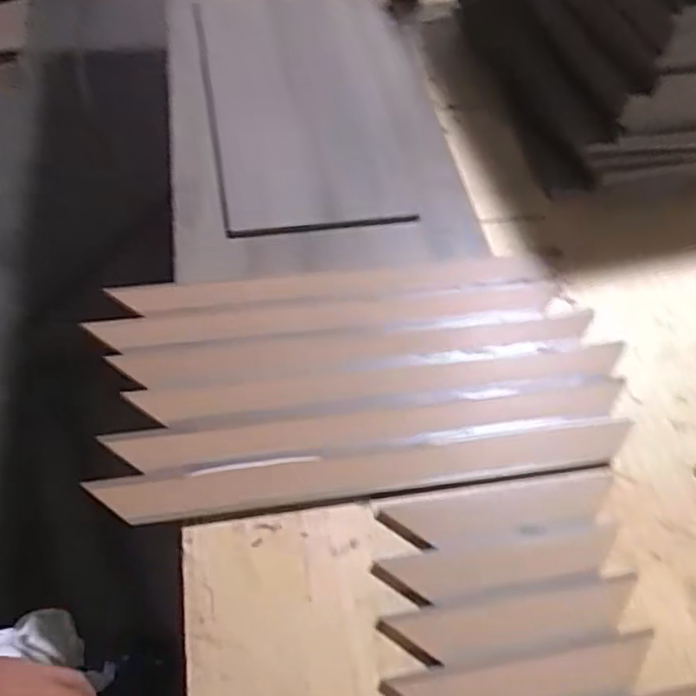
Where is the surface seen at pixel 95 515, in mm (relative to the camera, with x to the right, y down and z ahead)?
(-579, 385, 1513)

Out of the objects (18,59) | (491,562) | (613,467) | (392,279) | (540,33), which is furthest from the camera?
(18,59)

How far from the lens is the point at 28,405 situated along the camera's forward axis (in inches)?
60.89

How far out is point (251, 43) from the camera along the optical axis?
1126 mm

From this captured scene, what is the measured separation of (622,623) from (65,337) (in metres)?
1.41

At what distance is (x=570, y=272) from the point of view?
2.533ft

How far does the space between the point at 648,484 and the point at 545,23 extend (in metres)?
0.71

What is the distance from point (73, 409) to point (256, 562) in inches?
45.58

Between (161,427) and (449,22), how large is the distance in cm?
84.5

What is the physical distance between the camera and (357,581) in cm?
55.5

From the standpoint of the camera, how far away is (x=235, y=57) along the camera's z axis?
1.16 meters

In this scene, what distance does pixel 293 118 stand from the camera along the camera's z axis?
4.137 feet

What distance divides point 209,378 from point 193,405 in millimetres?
35

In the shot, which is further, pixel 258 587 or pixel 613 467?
pixel 613 467

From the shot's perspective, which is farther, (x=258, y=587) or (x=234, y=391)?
(x=234, y=391)

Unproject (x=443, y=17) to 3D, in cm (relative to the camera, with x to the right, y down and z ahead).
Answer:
(15.8, -55.0, 109.5)

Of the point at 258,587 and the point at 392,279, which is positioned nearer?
the point at 258,587

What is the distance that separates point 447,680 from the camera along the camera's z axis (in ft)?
1.66

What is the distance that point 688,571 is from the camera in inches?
22.65

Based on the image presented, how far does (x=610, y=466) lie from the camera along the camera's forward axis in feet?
2.06

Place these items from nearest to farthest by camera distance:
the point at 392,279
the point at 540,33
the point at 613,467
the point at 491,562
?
the point at 491,562
the point at 613,467
the point at 392,279
the point at 540,33

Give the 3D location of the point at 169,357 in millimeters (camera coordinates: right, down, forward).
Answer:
(-180, 10, 661)

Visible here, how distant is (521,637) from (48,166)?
185.1cm
